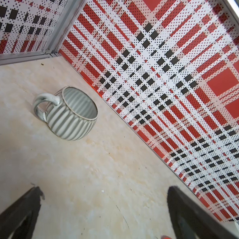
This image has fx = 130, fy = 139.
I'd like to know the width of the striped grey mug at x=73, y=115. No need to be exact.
10 cm

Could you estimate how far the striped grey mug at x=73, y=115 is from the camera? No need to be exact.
24 cm

